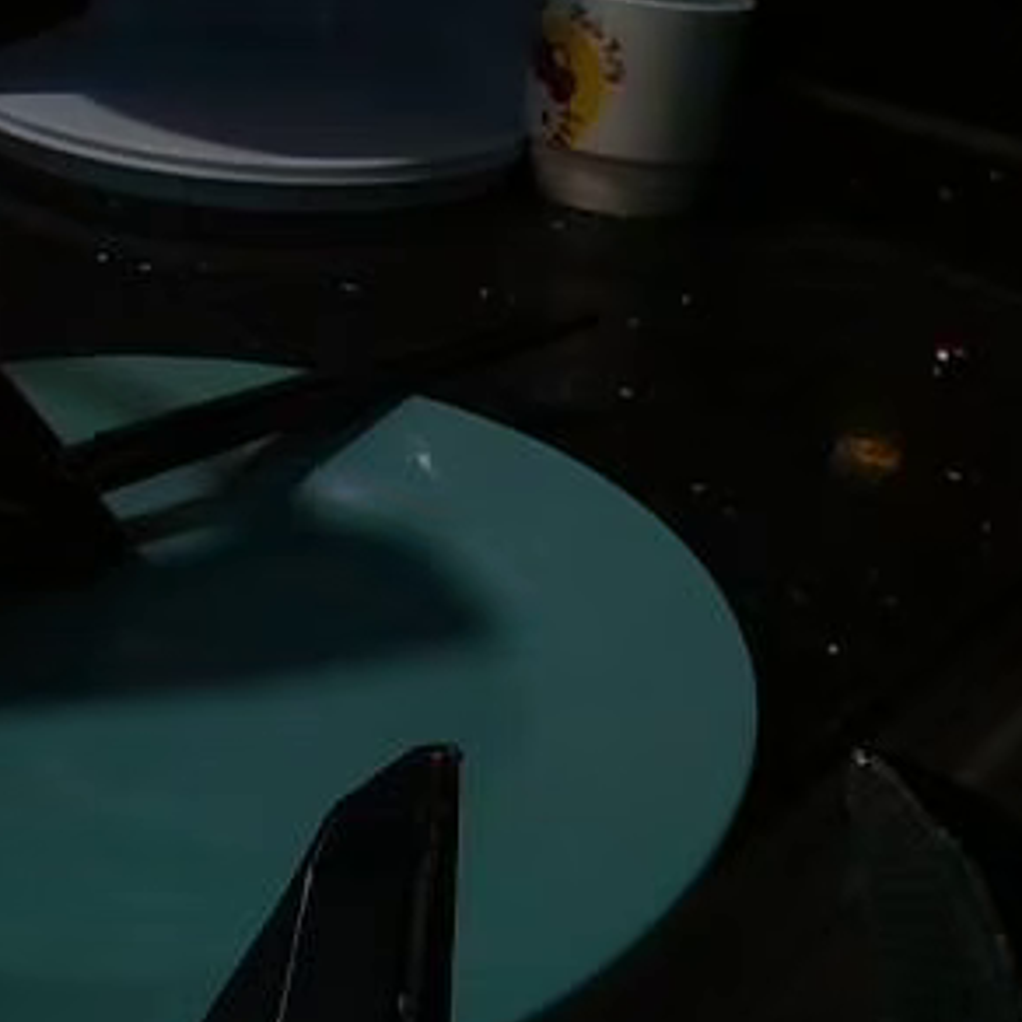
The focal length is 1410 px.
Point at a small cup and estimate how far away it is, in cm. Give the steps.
Pixel: (631, 71)
Edge pixels: (531, 77), (721, 109)
Apparent size = √((721 - 531)² + (109 - 77)²) = 193 px
True size ≈ 7.4 cm
Depth = focal length · true size / apparent size = 1410 · 7.4 / 193 = 54.1 cm
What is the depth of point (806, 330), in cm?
46.8
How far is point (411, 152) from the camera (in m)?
0.524
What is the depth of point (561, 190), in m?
0.552
